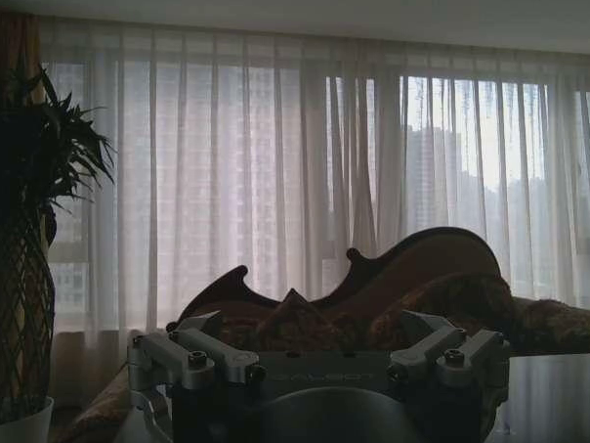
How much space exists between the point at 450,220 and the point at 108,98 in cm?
231.2

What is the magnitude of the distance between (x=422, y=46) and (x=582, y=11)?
89.5 cm

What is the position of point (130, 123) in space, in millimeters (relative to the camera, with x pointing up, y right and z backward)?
(595, -1002, -2327)

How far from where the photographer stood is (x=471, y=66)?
2.716 metres

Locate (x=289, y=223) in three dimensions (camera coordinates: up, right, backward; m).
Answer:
(-0.012, -0.035, -2.443)

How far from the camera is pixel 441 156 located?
2.651 metres

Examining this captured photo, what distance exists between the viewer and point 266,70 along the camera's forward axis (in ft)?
8.115

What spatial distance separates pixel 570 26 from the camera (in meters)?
2.240

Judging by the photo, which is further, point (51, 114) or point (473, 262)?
point (473, 262)

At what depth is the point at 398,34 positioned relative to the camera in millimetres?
2395

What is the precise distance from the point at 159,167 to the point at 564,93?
2895 millimetres

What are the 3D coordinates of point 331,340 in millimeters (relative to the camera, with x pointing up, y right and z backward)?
(-461, 141, -1477)

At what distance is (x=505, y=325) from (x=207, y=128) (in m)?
1.932

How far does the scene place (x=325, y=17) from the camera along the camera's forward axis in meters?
2.171

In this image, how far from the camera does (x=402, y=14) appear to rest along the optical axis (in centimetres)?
212.5

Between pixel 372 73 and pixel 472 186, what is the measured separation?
40.70 inches

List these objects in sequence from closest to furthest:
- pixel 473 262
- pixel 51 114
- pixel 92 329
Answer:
pixel 51 114
pixel 473 262
pixel 92 329

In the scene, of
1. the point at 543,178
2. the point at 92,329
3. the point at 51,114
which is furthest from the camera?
the point at 543,178

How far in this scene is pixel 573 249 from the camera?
2.744 m

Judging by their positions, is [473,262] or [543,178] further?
[543,178]

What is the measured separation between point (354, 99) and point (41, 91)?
186.7 cm

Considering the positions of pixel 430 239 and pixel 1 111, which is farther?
pixel 430 239

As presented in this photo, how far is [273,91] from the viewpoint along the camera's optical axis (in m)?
2.475
